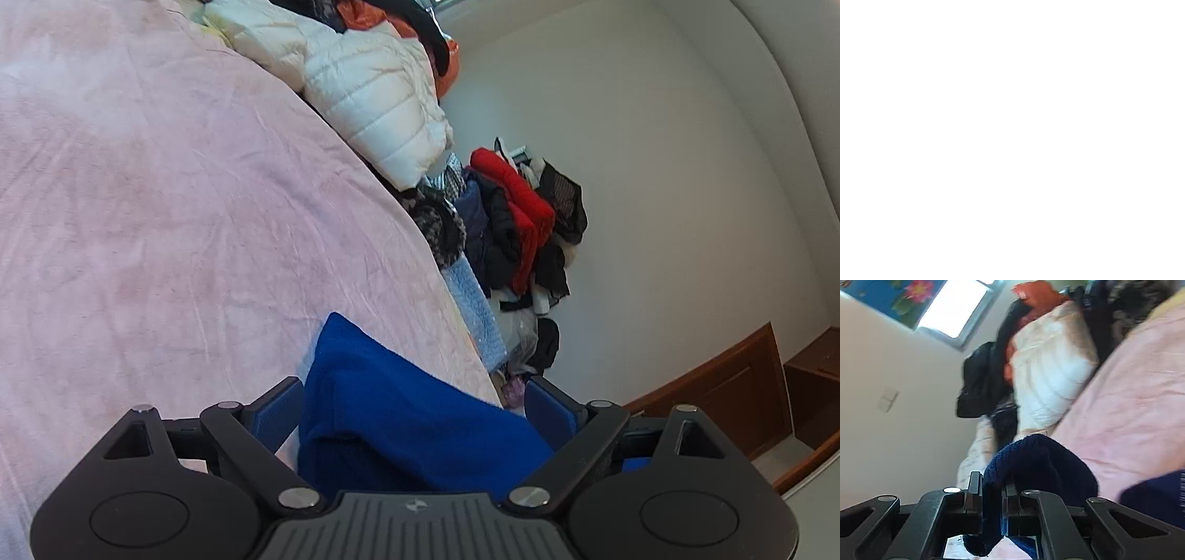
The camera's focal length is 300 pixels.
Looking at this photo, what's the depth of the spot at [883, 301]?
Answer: around 1.97 m
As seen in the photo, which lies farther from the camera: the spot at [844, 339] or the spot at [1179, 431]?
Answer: the spot at [844, 339]
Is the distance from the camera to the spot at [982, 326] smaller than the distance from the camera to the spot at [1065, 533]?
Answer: no
